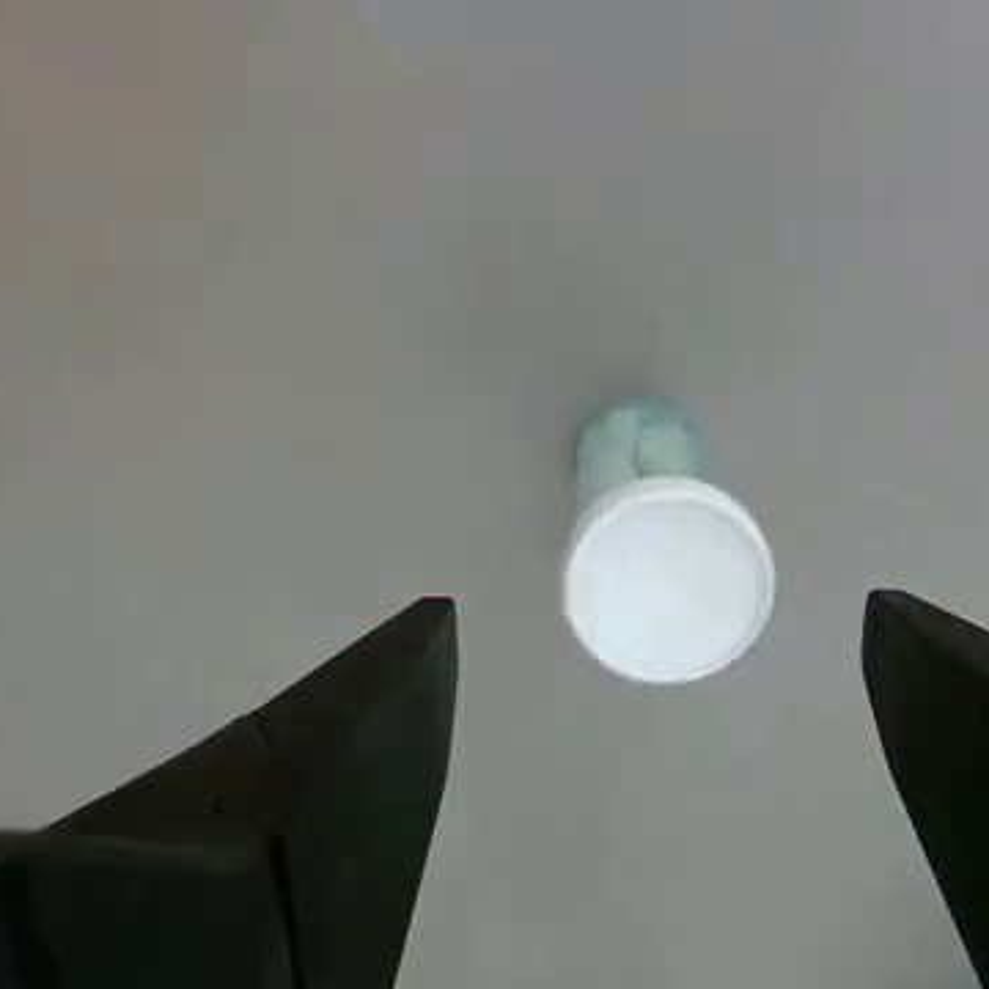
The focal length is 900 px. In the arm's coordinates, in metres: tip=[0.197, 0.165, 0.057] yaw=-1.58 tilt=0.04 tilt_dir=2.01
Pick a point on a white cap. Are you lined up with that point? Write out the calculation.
White cap: pixel (668, 567)
Spot straight below the gripper: (674, 591)
Error right in the picture ≈ -0.001 m
Error up in the picture ≈ 0.004 m
Picture right, in the arm's axes = (cos(yaw), sin(yaw)) = (cos(-1.58), sin(-1.58)) = (-0.009, -1.000)
Picture up, in the arm's axes = (-sin(yaw), cos(yaw)) = (1.000, -0.009)
Move = error right · picture right + error up · picture up = -0.001 · (-0.009, -1.000) + 0.004 · (1.000, -0.009) = (0.004, 0.001) m
Goal = tip + move = (0.197, 0.165) + (0.004, 0.001) = (0.201, 0.166) m
Distance to move = √(0.004² + 0.001²) = 0.004 m
Lined up (within 0.02 m)? 0.004 < 0.02, so yes
